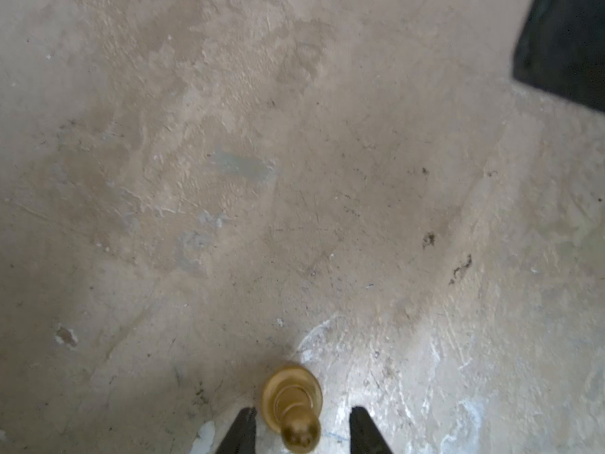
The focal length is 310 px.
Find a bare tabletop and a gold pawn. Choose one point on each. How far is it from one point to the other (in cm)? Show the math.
Bare tabletop: pixel (203, 195), depth ≈ 13.7 cm
Gold pawn: pixel (292, 398), depth ≈ 11.3 cm
Gap across the image ≈ 8.4 cm
Depth gap = 13.7 − 11.3 = 2.4 cm
Distance = √(gap across the image² + depth gap²) = √(8.4² + 2.4²) = 8.7 cm
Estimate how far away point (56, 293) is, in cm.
12.3
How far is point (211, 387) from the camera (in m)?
0.128
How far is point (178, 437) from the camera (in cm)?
12.4
